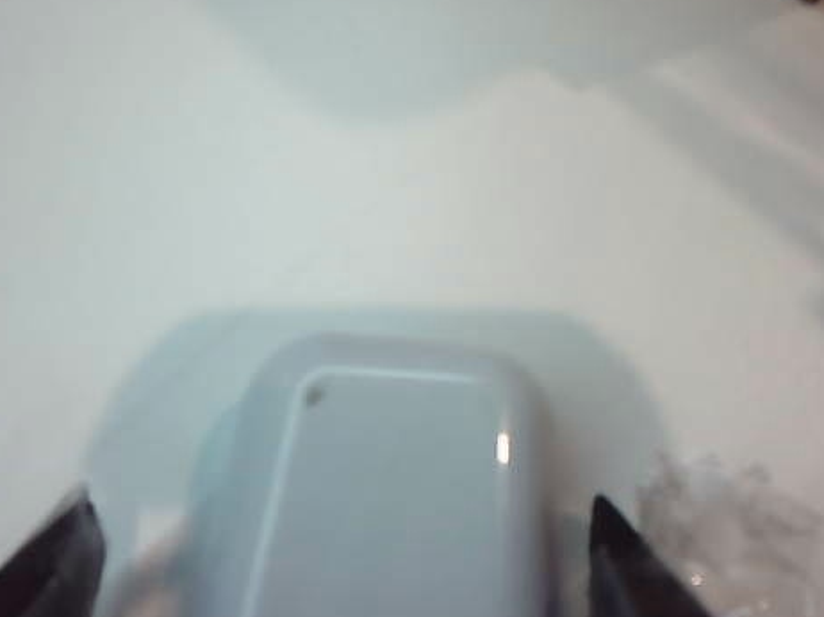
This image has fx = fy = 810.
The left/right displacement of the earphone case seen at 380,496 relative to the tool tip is 4 mm to the right.
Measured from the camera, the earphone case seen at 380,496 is 98 mm away.
